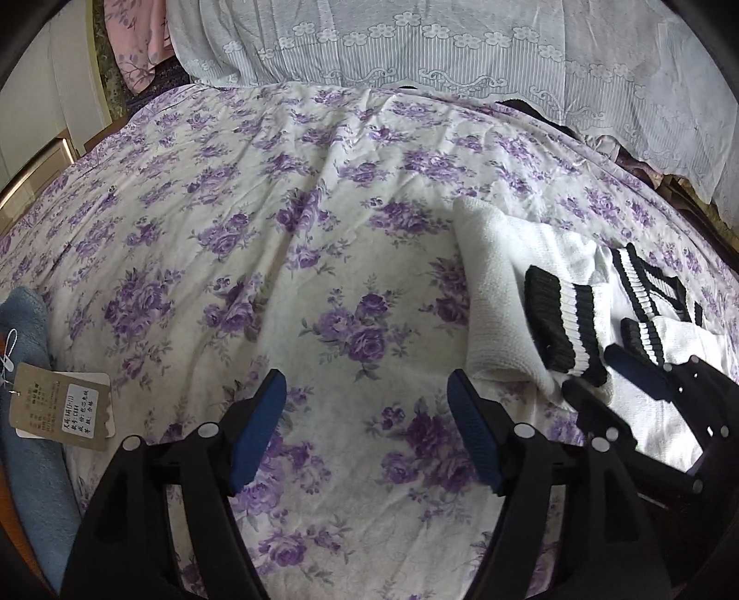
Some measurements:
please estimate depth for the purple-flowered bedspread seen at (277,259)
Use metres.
0.172 m

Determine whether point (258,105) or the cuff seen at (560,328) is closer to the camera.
the cuff seen at (560,328)

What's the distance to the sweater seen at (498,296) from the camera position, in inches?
5.2 in

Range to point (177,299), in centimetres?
16.0 cm

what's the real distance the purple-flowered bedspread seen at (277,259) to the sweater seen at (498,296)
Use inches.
5.2 in

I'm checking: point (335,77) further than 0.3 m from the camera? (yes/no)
yes

